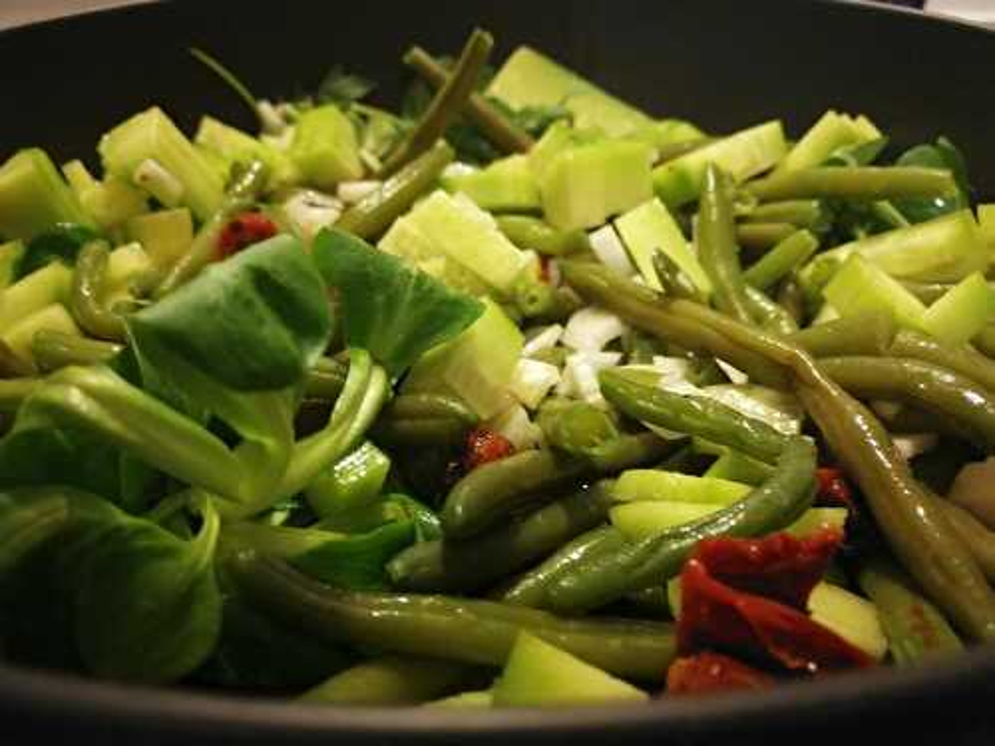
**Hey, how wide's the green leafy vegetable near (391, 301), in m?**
Approximately 0.018 m

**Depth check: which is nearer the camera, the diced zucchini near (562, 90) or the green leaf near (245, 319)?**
The green leaf

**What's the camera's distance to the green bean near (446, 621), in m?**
Approximately 0.310 m

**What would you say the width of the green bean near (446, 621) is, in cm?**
Approximately 1.1 cm

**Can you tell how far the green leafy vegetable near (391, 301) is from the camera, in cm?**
Approximately 34.3 cm

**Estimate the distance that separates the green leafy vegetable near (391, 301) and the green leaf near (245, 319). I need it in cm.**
Approximately 6.4 cm

